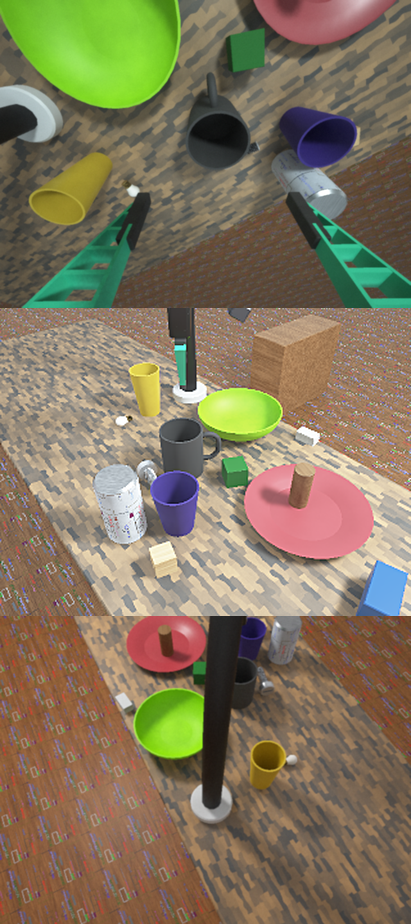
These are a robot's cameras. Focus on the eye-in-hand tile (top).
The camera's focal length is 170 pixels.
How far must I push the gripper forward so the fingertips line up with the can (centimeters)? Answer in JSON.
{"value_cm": 10.6}

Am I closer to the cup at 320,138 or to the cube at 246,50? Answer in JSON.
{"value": "cube"}

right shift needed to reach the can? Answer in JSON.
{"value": true}

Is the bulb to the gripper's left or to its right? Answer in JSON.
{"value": "left"}

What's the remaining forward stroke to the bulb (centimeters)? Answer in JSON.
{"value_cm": 18.3}

